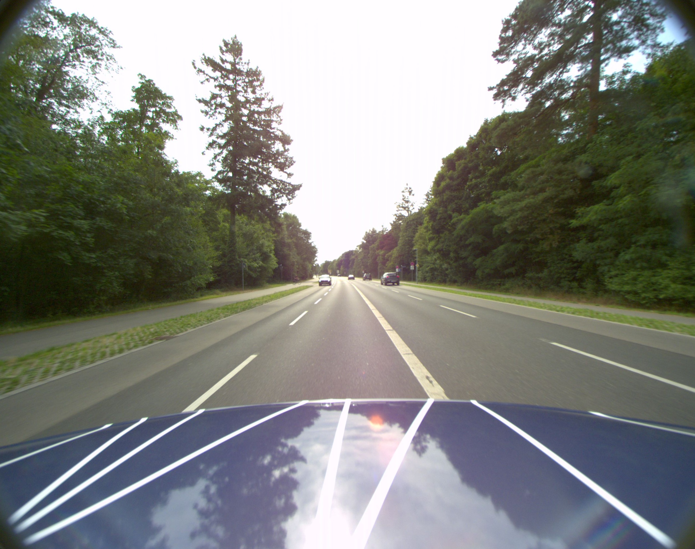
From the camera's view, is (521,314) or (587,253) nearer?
(521,314)

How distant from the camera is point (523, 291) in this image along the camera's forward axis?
1811 cm

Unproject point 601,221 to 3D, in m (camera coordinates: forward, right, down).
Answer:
(13.80, 14.30, -3.15)

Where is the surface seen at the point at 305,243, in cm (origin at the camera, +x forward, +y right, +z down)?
(7197, -1295, -986)

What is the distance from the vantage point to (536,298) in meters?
14.7

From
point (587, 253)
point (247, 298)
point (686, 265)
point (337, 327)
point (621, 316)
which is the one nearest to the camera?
point (337, 327)

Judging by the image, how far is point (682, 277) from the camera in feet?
30.7

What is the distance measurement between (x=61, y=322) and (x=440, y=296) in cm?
1850

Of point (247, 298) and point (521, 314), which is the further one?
point (247, 298)

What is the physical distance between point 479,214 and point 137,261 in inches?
965

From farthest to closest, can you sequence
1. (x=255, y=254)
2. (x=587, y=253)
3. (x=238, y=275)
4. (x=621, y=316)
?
(x=255, y=254) → (x=238, y=275) → (x=587, y=253) → (x=621, y=316)

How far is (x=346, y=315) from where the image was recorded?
10.1 meters

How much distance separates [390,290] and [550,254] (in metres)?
12.1

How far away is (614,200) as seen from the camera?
43.7ft

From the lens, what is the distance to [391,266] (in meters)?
61.3

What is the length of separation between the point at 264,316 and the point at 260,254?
23.3 metres

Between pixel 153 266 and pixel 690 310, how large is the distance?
25.2 metres

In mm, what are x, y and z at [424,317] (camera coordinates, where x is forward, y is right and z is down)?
(8903, 2776, 1464)

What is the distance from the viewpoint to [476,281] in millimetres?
24737

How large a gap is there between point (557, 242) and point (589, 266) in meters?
2.06

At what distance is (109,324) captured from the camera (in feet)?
30.8

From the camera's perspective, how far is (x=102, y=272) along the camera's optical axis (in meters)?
10.7
